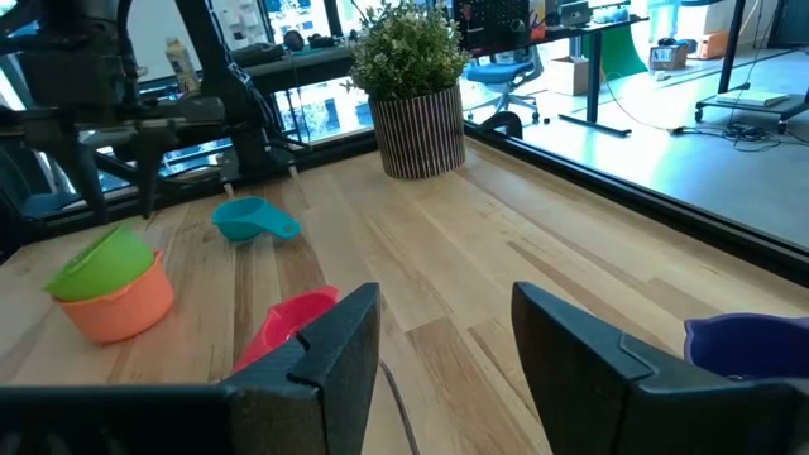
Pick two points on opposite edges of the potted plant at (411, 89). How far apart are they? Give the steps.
Real size ≈ 13.7 cm
Edges: (359, 87), (459, 91)
Apparent size = √((459 − 359)² + (91 − 87)²) = 100 px
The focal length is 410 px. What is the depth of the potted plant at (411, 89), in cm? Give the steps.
Distance from the camera = focal length × real size ÷ apparent size = 410 × 13.7 ÷ 100 = 56.2 cm
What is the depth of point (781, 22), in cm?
369.6
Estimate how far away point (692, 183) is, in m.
2.321
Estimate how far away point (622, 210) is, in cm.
43.2
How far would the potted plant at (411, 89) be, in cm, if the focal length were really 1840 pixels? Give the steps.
Distance from the camera = focal length × real size ÷ apparent size = 1840 × 13.7 ÷ 100 = 252.1 cm
